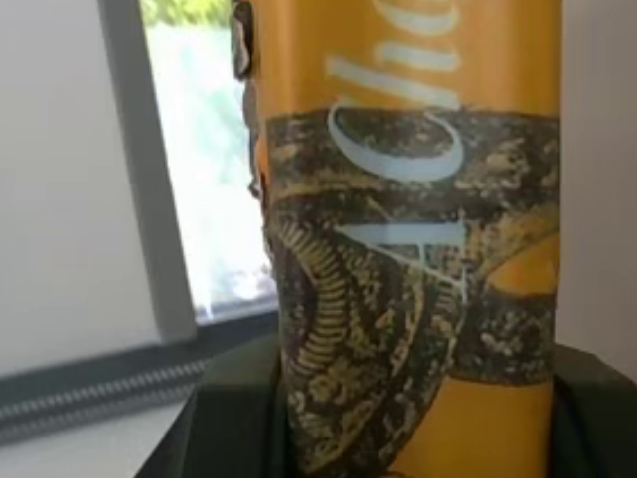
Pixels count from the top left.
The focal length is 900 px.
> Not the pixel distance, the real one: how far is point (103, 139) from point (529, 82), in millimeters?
562 millimeters
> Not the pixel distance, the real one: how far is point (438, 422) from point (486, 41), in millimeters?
29 millimeters
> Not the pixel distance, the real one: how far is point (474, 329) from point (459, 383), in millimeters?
4 millimeters
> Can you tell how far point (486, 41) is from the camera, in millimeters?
66 millimeters
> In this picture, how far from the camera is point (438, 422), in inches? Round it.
3 inches
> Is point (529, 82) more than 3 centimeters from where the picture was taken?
yes
